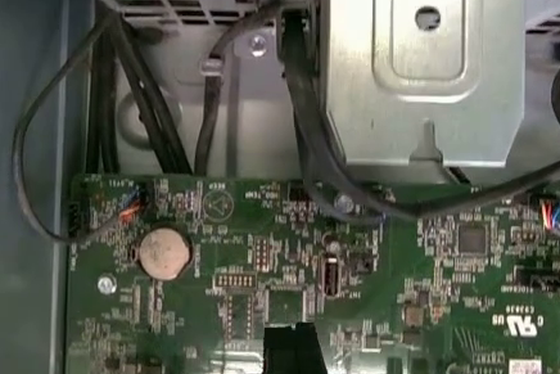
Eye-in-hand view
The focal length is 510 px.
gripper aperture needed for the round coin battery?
2.0 cm
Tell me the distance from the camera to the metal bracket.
12.7 cm
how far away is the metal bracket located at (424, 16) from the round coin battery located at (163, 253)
13.2 cm
